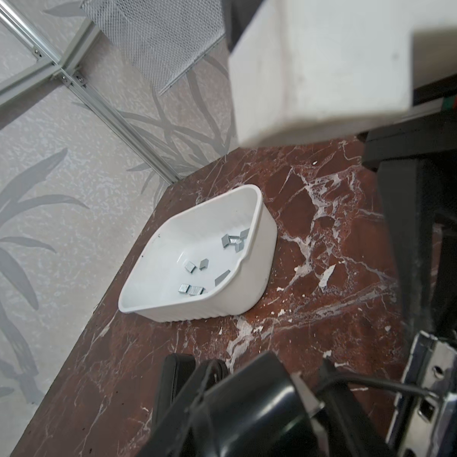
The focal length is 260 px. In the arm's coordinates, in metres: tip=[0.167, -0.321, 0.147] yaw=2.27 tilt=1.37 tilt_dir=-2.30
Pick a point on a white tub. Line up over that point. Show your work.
White tub: pixel (187, 238)
Where the gripper would land: (384, 448)
Error right in the picture ≈ -0.239 m
Error up in the picture ≈ 0.307 m
Picture right, in the arm's axes = (cos(yaw), sin(yaw)) = (cos(2.27), sin(2.27)) = (-0.644, 0.765)
Picture up, in the arm's axes = (-sin(yaw), cos(yaw)) = (-0.765, -0.644)
Move = error right × picture right + error up × picture up = -0.239 × (-0.644, 0.765) + 0.307 × (-0.765, -0.644) = (-0.081, -0.381) m
New position = tip + move = (0.167, -0.321) + (-0.081, -0.381) = (0.086, -0.702) m
Distance to move = √((-0.081)² + (-0.381)²) = 0.390 m
Lined up before moving (within 0.02 m)? 0.390 ≥ 0.02, so no
